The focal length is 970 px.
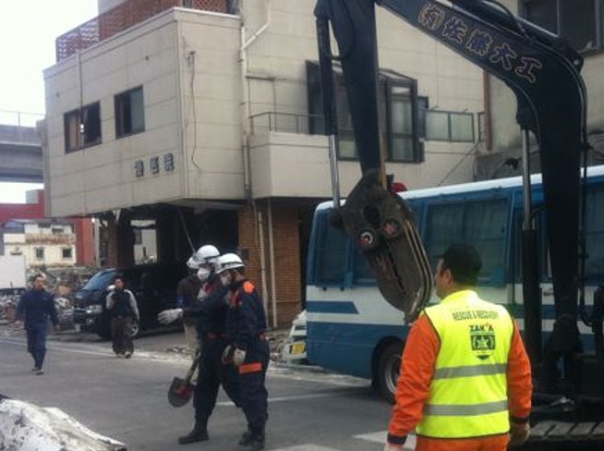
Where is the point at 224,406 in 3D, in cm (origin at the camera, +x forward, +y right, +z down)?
(1212, -95, 224)

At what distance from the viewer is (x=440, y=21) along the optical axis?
24.0 ft

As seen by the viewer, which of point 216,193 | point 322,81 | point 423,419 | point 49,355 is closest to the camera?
point 423,419

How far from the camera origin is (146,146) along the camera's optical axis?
26.4m

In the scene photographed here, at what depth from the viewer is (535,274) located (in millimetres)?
6963

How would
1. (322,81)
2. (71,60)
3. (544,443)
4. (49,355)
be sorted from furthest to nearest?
1. (71,60)
2. (49,355)
3. (322,81)
4. (544,443)

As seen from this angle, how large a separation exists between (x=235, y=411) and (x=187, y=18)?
600 inches

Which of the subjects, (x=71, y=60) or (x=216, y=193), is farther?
(x=71, y=60)

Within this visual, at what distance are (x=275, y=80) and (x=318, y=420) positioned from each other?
53.5 ft

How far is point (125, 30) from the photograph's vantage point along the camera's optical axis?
90.2ft

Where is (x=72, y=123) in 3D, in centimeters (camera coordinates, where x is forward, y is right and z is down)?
(3041, -688, -305)

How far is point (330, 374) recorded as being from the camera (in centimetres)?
1541

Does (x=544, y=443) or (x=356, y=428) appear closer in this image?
(x=544, y=443)

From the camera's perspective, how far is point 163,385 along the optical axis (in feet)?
47.1

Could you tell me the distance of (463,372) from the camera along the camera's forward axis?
186 inches

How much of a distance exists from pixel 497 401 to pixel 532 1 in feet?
40.7

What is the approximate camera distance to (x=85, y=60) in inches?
1152

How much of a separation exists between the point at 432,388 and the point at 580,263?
102 inches

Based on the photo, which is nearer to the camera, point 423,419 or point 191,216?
point 423,419

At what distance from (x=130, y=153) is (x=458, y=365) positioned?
76.4ft

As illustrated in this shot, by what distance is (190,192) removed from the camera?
24631mm

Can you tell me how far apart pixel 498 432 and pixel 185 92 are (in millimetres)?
20854

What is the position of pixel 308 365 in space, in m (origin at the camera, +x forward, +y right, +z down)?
(14.26, 0.09, 2.06)
